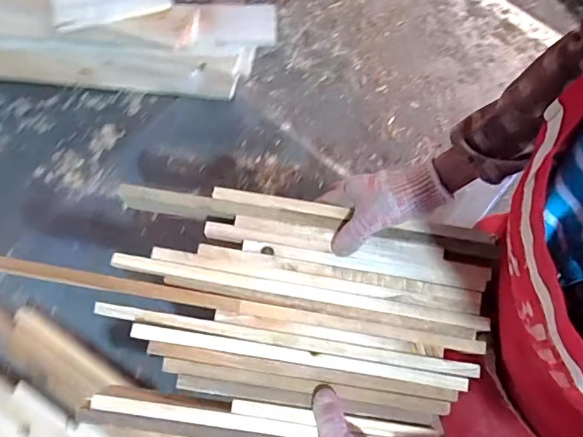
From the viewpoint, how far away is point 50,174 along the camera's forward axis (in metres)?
0.750

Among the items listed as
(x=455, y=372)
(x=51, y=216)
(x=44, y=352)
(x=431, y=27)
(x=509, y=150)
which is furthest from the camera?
(x=431, y=27)

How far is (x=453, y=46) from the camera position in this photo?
83.3 centimetres

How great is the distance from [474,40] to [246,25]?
0.418 m

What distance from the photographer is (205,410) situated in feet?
1.548

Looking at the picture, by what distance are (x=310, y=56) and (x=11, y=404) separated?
693 mm

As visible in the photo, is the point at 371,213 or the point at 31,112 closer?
the point at 371,213

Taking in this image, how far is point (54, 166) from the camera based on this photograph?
0.754 metres

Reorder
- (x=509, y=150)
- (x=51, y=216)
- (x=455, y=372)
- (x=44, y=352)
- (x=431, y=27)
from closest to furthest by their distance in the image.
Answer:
1. (x=509, y=150)
2. (x=455, y=372)
3. (x=44, y=352)
4. (x=51, y=216)
5. (x=431, y=27)

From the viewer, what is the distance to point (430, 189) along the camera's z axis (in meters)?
0.491

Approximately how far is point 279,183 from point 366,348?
0.325 metres

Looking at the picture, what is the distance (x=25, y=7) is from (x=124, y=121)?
21.0 centimetres

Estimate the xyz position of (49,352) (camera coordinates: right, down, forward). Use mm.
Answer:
(-322, 179, 617)

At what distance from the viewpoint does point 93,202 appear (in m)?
0.725

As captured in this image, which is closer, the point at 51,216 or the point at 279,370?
the point at 279,370

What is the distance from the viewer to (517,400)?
20.08 inches

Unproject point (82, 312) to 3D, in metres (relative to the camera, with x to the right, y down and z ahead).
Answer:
(-0.300, 0.135, 0.666)

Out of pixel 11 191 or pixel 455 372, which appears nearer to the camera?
pixel 455 372

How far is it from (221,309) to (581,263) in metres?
0.348

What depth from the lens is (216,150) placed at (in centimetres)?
76.5

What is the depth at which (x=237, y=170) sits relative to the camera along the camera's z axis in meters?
0.752

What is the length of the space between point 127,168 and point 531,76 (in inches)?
22.91

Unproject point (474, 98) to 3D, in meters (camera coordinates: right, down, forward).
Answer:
(0.315, -0.206, 0.799)
